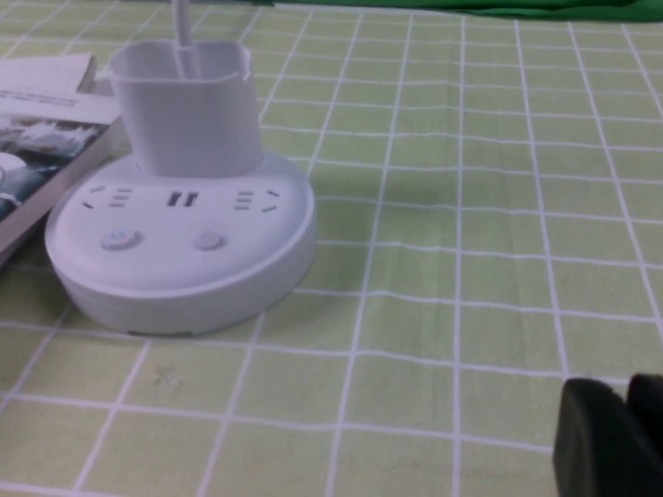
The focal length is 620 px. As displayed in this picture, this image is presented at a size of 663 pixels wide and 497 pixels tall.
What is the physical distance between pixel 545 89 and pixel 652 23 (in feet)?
0.616

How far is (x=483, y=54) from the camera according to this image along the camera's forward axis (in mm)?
540

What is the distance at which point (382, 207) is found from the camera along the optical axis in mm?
380

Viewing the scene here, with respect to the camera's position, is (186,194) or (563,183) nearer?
(186,194)

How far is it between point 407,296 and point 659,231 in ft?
0.521

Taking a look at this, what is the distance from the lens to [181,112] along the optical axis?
0.327 meters

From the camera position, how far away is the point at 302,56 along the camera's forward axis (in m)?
0.546

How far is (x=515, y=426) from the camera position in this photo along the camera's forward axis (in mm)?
260

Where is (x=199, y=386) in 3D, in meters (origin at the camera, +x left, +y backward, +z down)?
(0.059, -0.285, 0.062)

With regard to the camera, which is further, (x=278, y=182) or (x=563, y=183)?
(x=563, y=183)

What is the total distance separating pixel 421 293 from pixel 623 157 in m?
0.194

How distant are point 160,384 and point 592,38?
1.597ft

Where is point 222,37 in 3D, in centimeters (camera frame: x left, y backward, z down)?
(9.6, -57.8, -18.9)

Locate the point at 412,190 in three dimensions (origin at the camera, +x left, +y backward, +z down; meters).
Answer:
(-0.051, -0.393, -0.037)

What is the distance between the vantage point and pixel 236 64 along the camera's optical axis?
33.9 cm

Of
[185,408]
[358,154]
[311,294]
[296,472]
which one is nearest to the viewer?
[296,472]

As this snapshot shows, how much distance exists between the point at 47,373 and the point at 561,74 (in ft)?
1.408

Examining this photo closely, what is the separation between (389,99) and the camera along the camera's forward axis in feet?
1.584

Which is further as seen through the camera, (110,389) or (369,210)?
(369,210)

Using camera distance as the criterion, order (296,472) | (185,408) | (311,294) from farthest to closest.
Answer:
(311,294)
(185,408)
(296,472)

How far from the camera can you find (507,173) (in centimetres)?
40.3

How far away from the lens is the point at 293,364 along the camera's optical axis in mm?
291

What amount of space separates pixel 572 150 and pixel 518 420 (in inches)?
9.03
